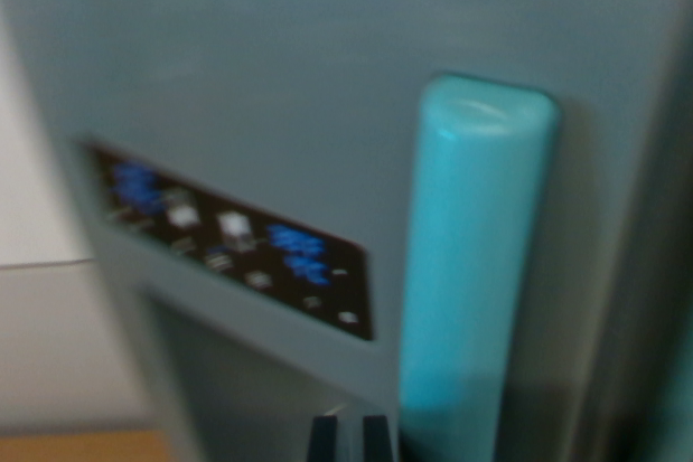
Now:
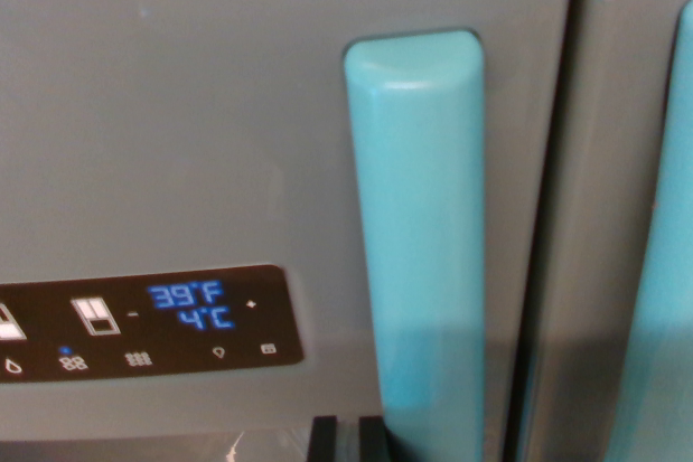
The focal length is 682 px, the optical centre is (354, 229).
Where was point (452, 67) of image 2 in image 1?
moved
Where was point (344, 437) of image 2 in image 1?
on the gripper
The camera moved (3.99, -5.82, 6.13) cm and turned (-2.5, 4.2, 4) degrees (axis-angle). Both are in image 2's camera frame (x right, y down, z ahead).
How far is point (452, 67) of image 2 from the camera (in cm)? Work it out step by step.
In image 1: it moved, so can't triangulate
Depth: about 11.0 cm
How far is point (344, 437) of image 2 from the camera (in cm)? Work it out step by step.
In image 1: it moves with the camera, so can't triangulate
Depth: about 14.1 cm
